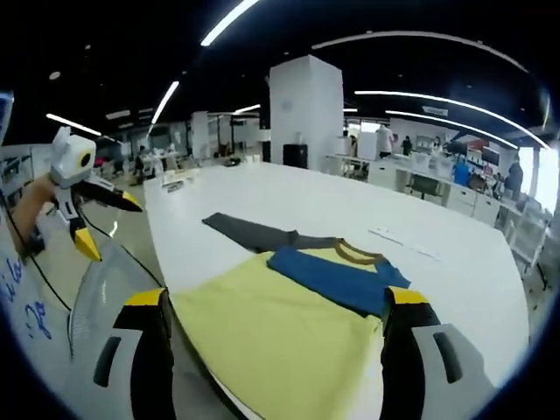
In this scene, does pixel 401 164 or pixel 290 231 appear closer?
pixel 290 231

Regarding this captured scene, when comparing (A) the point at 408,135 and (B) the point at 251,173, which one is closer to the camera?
(B) the point at 251,173

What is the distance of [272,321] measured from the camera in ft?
0.899

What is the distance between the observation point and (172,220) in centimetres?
64.3

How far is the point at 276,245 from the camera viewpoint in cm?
49.0

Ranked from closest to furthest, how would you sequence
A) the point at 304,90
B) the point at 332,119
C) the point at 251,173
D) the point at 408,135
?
the point at 251,173 → the point at 304,90 → the point at 332,119 → the point at 408,135

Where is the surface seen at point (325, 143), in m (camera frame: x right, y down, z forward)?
(0.855, -1.183, 3.034)

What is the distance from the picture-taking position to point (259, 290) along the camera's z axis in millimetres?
343

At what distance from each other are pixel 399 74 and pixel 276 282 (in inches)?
179.37

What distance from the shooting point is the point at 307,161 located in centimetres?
300.3

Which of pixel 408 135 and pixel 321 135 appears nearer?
pixel 321 135

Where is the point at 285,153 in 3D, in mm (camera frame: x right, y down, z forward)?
(154, -938, 2966)

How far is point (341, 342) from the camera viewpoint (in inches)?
8.84

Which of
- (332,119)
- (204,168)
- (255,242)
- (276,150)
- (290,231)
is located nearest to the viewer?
(255,242)

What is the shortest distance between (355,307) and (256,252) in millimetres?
277

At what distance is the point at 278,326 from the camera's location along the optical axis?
263mm

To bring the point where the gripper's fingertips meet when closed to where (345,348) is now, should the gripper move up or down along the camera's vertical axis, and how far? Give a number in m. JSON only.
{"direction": "down", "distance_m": 0.158}

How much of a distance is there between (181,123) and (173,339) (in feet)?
23.623

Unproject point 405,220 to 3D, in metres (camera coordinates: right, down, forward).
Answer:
(0.518, 0.039, 0.612)

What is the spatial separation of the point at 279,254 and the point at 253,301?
155 mm

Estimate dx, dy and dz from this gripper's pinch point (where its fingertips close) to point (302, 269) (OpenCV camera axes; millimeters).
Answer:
(47, 76, 271)

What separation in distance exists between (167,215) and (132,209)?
465 millimetres

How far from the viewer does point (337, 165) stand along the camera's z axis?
11.076 feet

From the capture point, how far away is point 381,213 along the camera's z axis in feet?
2.243

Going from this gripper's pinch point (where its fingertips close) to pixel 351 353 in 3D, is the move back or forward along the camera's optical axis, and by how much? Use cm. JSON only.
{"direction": "forward", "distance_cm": 7.2}

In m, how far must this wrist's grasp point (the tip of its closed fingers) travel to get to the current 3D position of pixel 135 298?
0.105

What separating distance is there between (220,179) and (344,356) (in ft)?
3.929
